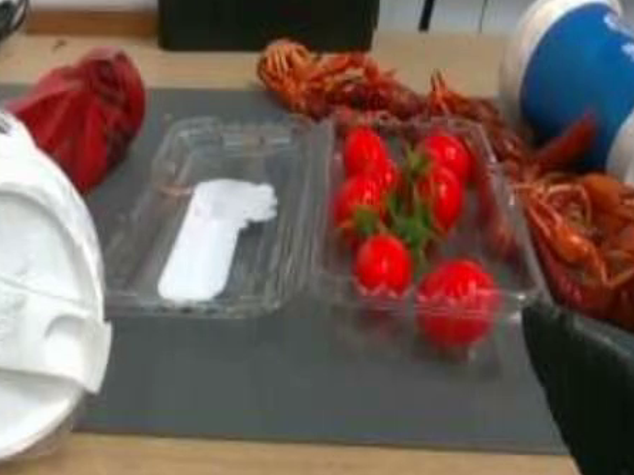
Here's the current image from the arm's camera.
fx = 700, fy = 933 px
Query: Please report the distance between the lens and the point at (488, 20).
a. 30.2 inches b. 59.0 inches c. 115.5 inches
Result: c. 115.5 inches
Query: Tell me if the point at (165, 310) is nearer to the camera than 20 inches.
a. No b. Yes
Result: b. Yes
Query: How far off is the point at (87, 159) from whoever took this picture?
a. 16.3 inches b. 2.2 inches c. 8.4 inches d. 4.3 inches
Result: a. 16.3 inches
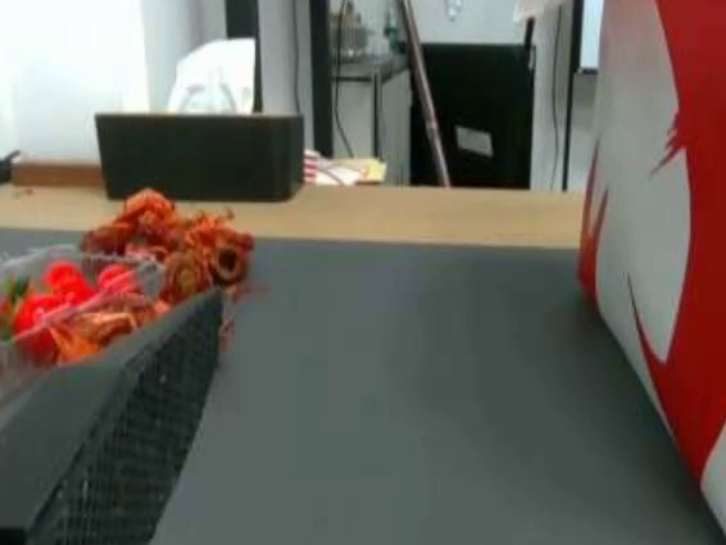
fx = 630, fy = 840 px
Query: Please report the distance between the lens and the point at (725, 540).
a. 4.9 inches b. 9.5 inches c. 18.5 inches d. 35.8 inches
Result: b. 9.5 inches
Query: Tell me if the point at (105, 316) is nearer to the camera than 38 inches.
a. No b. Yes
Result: b. Yes
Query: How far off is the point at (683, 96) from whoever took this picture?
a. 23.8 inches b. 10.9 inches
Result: b. 10.9 inches
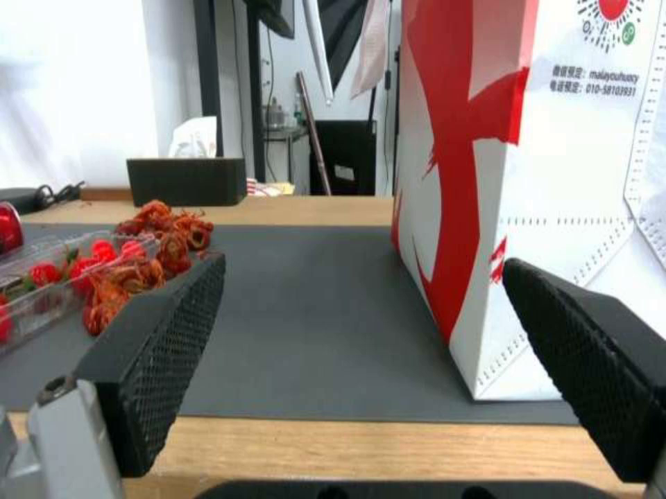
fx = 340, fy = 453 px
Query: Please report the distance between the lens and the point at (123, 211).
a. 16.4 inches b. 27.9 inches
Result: b. 27.9 inches
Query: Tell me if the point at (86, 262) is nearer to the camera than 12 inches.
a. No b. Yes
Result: a. No
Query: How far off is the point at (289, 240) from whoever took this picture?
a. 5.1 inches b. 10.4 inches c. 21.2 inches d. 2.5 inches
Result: c. 21.2 inches
